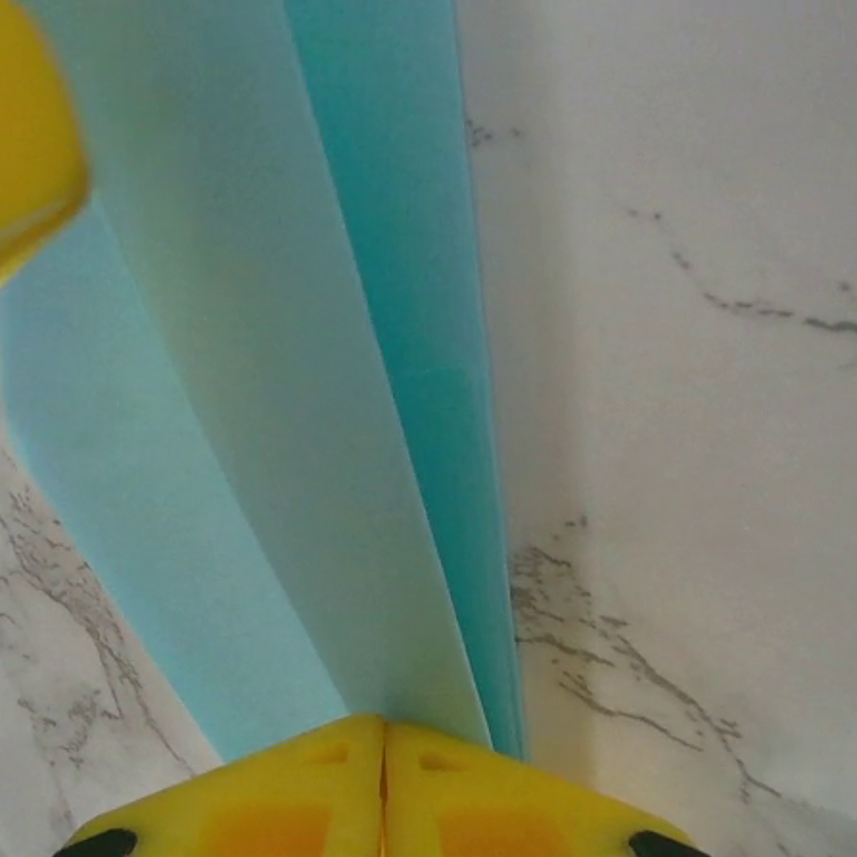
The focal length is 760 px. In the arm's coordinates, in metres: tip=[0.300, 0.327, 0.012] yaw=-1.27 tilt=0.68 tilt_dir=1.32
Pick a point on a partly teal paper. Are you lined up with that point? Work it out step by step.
Partly teal paper: at (202, 135)
Where the gripper would land if it went straight down: (396, 752)
Offset right in the picture ≈ -0.031 m
Offset up in the picture ≈ 0.080 m
Picture right, in the arm's axes = (cos(yaw), sin(yaw)) = (cos(-1.27), sin(-1.27)) = (0.296, -0.955)
Picture up, in the arm's axes = (-sin(yaw), cos(yaw)) = (0.955, 0.296)
Move = offset right × picture right + offset up × picture up = -0.031 × (0.296, -0.955) + 0.080 × (0.955, 0.296) = (0.067, 0.053) m
Goal = tip + move = (0.300, 0.327) + (0.067, 0.053) = (0.367, 0.380) m
Length of the move = √(0.067² + 0.053²) = 0.085 m
Lined up (within 0.02 m)? 0.085 ≥ 0.02, so no
